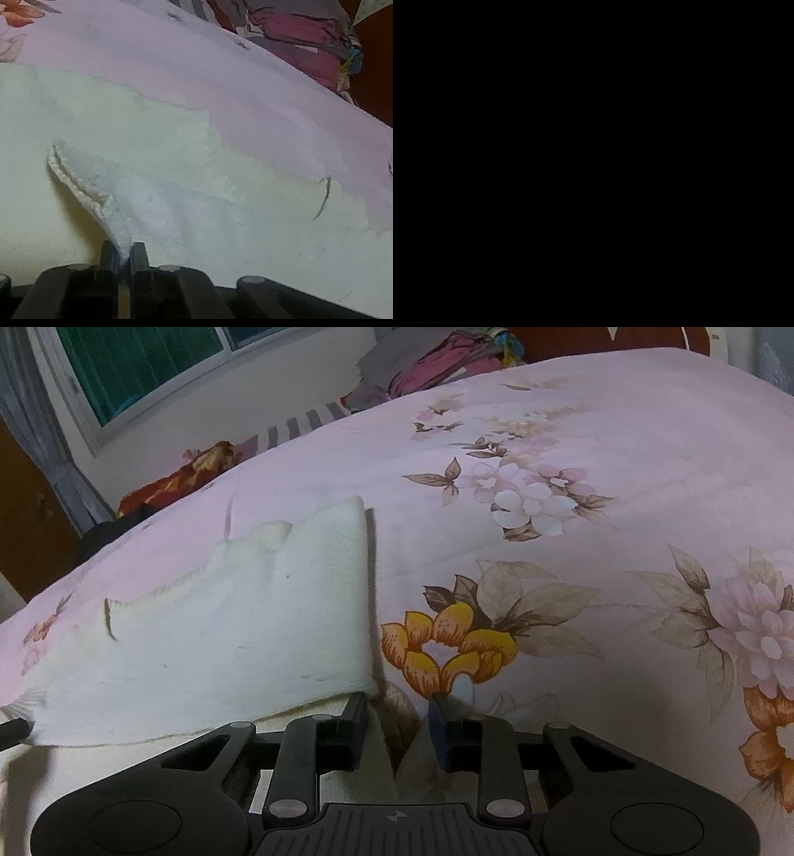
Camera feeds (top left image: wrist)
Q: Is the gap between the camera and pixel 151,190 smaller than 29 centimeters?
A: Yes
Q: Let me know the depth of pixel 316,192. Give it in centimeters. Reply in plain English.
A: From the viewpoint of this photo, pixel 316,192 is 33.4 centimeters away.
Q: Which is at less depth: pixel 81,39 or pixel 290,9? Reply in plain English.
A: Of pixel 290,9 and pixel 81,39, the one nearer the lens is pixel 81,39.
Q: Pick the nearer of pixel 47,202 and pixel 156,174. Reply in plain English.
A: Of pixel 47,202 and pixel 156,174, the shallower in depth is pixel 47,202.
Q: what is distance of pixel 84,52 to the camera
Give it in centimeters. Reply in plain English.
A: From the lens, pixel 84,52 is about 25.8 centimeters away.
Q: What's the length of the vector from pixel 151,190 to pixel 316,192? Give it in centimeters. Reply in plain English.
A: The distance of pixel 151,190 from pixel 316,192 is about 18.3 centimeters.
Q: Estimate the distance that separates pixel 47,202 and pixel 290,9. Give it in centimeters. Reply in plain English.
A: Straight-line distance, pixel 47,202 to pixel 290,9: 136.8 centimeters.
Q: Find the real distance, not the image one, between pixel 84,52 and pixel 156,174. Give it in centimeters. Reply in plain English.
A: A string stretched from pixel 84,52 to pixel 156,174 would measure 10.5 centimeters.
